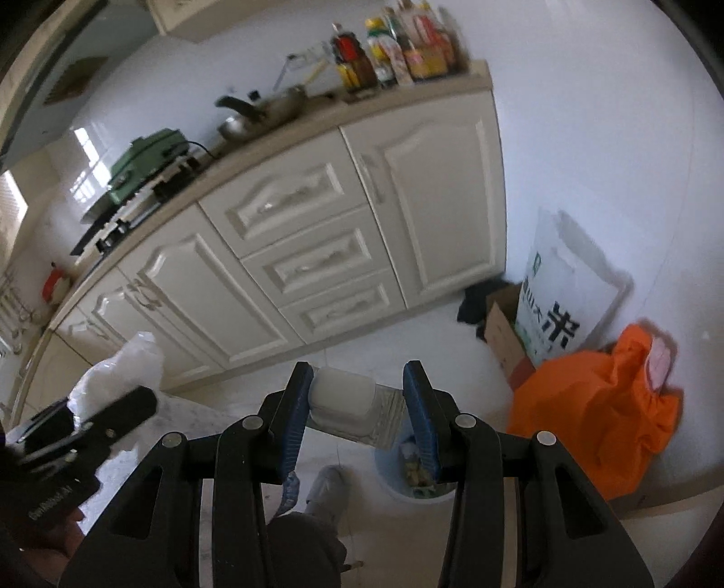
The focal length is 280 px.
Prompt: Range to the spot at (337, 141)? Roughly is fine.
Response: about 58 cm

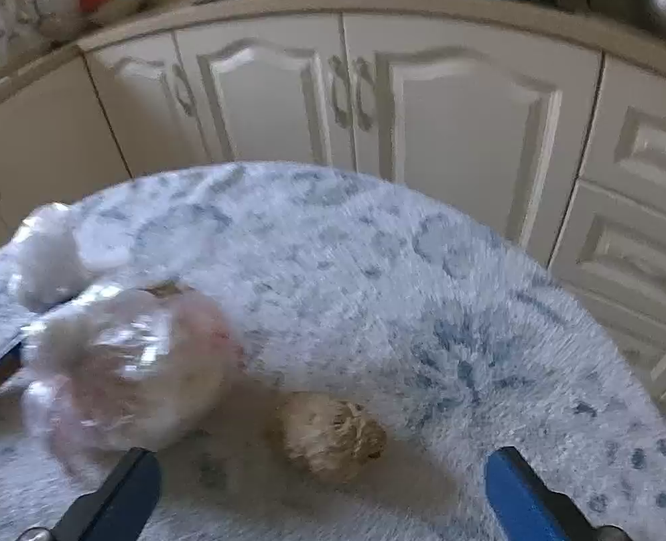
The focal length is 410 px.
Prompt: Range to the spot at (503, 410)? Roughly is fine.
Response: about 15 cm

